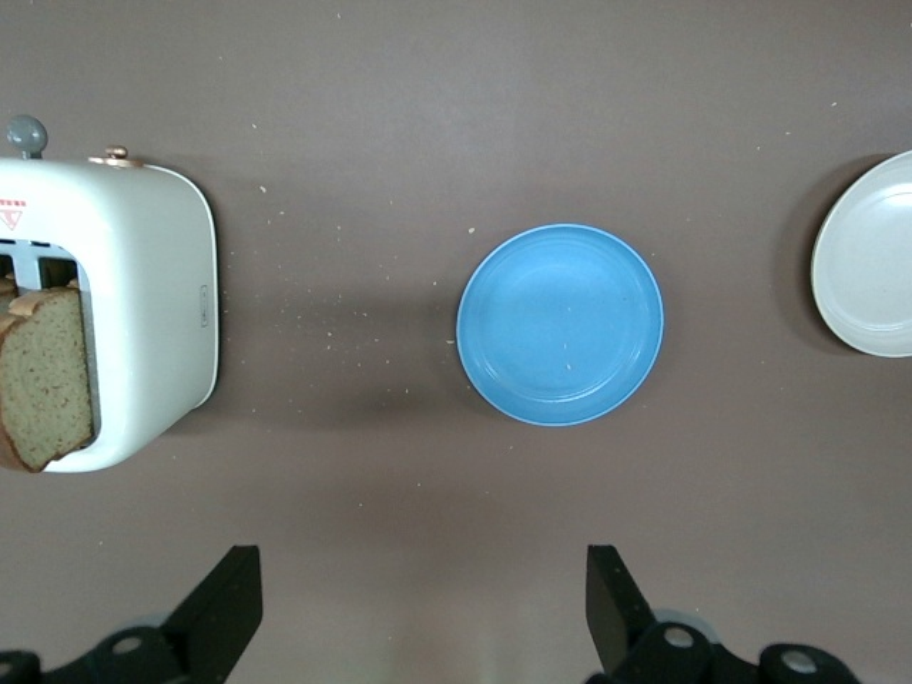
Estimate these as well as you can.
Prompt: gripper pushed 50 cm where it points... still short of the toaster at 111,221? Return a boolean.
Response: False

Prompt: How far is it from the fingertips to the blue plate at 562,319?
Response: 40.8 cm.

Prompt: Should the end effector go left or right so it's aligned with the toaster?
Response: The answer is left.

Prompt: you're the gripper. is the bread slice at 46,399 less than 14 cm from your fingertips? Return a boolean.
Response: False

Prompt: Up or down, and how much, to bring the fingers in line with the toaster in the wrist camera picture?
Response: About 12.8 cm up.

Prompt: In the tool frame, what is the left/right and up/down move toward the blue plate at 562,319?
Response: The gripper should go 11.0 cm right and 5.6 cm up.

